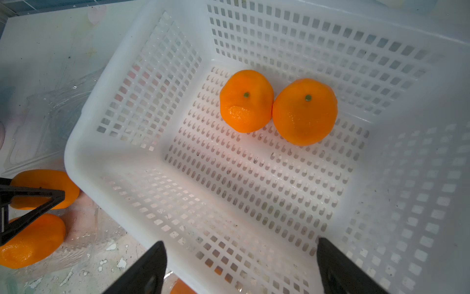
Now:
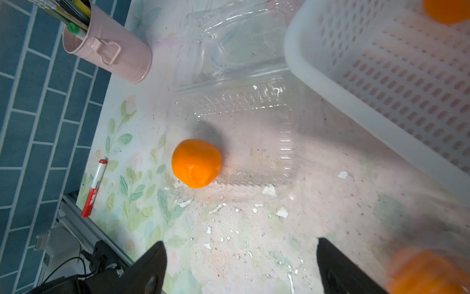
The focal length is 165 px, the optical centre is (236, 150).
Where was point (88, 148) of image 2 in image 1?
out of view
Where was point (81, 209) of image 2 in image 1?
out of view
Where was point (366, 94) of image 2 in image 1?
[167, 148]
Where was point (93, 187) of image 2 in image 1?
out of view
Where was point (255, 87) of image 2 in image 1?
hidden
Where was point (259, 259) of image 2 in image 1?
out of view
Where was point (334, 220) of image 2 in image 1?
hidden
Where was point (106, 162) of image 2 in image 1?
out of view
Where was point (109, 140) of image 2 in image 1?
out of view
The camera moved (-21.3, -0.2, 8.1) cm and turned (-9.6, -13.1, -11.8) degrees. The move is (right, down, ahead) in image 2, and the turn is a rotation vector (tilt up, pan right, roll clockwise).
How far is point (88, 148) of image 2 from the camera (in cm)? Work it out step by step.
Same point in image 1: out of view, so can't triangulate
Estimated depth ≈ 47.8 cm
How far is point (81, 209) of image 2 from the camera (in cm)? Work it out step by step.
Same point in image 1: out of view, so can't triangulate
Estimated depth ≈ 43.7 cm
